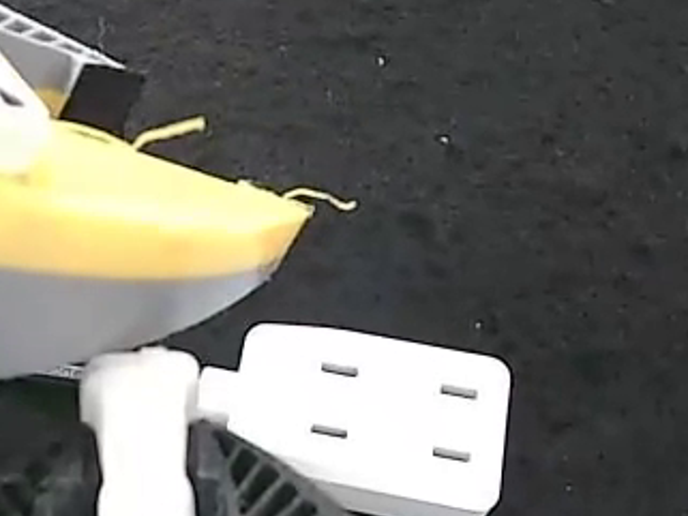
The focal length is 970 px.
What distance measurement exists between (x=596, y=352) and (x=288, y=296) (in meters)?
0.07

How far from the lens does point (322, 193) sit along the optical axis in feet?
0.72

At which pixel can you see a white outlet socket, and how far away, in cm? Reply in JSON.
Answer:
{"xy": [365, 420], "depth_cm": 17.2}

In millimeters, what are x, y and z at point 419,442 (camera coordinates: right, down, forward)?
(13, 32, 171)

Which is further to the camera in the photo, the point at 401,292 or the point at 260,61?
the point at 260,61

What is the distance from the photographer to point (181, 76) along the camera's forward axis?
0.756ft

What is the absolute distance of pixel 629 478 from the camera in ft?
0.64

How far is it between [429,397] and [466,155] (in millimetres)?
74

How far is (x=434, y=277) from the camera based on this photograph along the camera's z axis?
213mm

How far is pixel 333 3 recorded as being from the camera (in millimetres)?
248

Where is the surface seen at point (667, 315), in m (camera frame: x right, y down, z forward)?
(0.067, 0.013, 0.216)

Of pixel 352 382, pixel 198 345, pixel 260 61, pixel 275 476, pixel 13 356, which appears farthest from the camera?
pixel 260 61

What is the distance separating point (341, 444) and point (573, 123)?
10.8cm

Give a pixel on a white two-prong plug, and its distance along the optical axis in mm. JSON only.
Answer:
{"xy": [142, 487], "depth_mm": 115}

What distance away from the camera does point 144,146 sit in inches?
8.62

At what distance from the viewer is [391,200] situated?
221 millimetres

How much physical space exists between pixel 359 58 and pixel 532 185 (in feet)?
0.17

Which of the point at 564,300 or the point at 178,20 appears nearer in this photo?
the point at 564,300

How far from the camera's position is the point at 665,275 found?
221 mm
